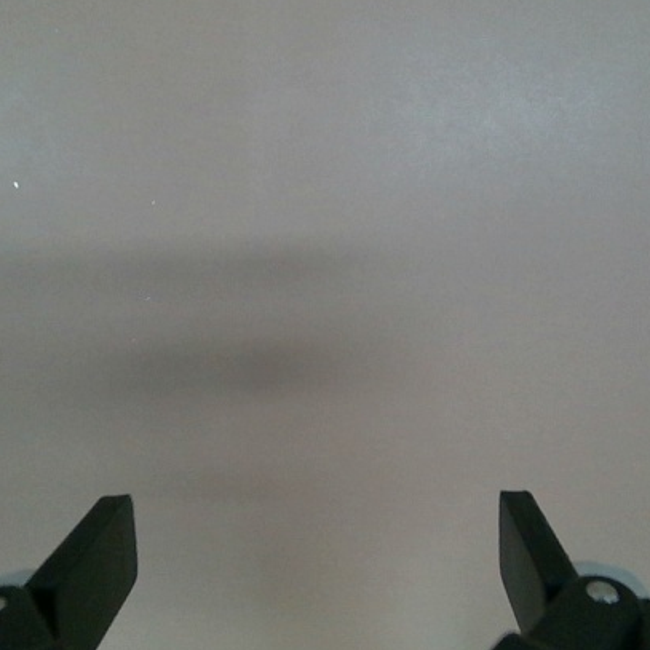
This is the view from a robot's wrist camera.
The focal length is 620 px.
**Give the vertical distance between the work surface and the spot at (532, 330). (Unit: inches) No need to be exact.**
Its height is 0 in.

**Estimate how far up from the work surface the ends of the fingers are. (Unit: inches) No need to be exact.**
The tips are 14 in up.

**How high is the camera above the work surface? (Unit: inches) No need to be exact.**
It's 20 in up.

